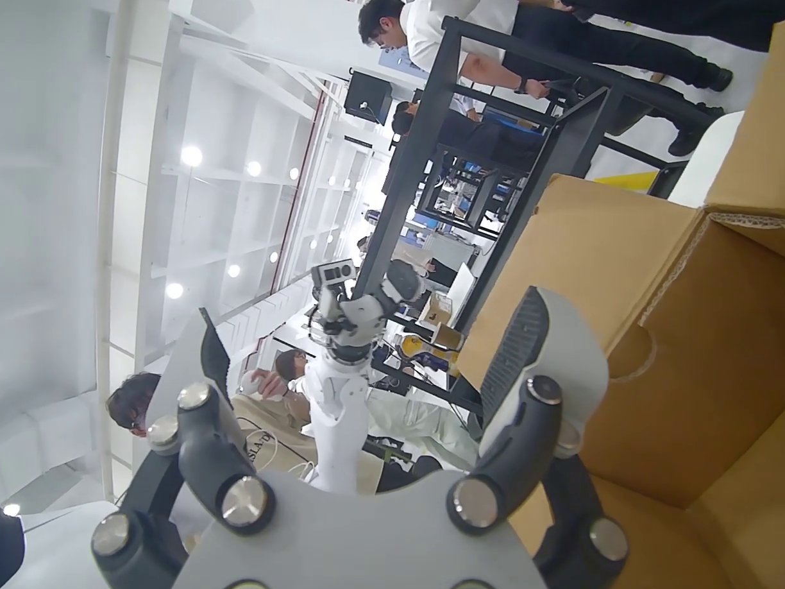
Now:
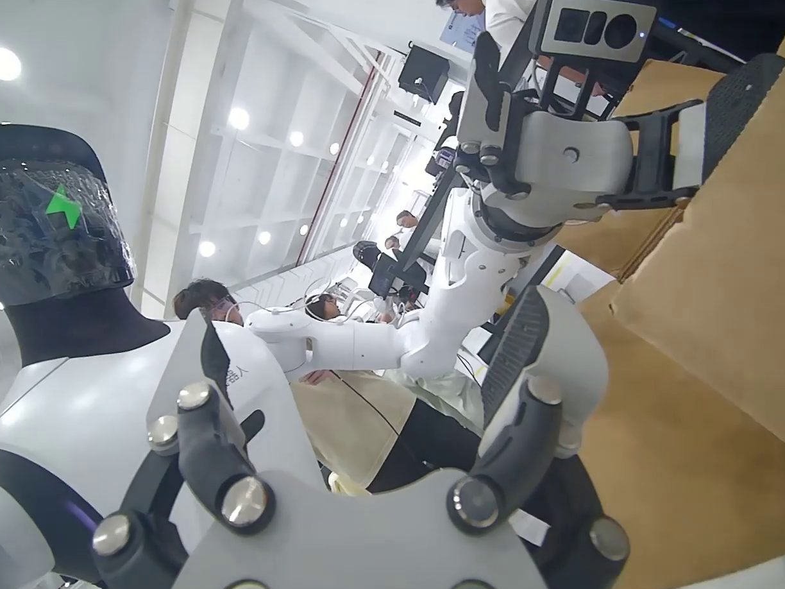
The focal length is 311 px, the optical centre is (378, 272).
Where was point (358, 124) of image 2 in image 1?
[314, 147]
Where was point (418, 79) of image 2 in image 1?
[363, 104]
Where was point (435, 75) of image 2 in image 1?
[379, 98]
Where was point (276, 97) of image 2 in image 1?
[228, 131]
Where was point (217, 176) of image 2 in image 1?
[175, 218]
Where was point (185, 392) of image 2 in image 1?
on the gripper
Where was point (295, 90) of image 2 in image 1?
[247, 122]
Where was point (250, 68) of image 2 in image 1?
[196, 105]
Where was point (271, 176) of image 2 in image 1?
[233, 210]
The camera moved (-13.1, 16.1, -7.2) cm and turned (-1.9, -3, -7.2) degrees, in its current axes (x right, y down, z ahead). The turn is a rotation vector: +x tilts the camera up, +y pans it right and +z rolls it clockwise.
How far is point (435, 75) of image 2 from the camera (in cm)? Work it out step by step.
In image 1: (379, 98)
Lens distortion: too large to triangulate
Depth ≈ 304.2 cm
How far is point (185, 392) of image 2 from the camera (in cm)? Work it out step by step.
In image 1: it moves with the camera, so can't triangulate
Depth ≈ 7.7 cm
